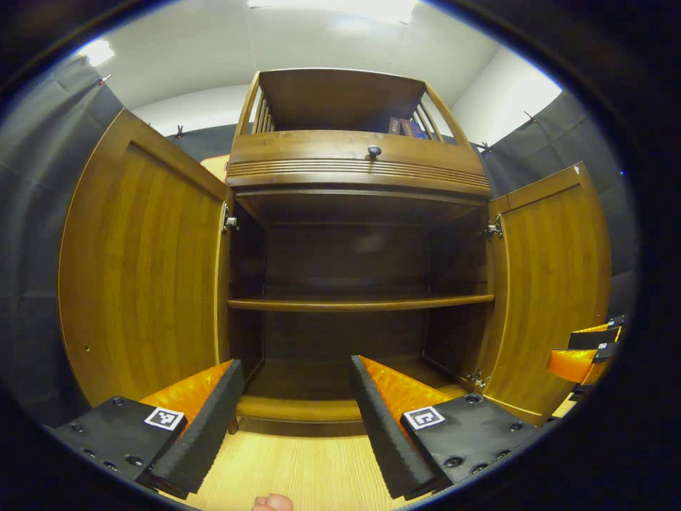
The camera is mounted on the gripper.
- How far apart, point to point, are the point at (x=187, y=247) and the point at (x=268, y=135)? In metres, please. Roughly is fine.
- Estimated: 0.33 metres.
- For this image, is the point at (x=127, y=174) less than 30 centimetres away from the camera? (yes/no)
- yes
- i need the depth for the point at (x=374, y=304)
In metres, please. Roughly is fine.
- It's roughly 0.37 metres from the lens.
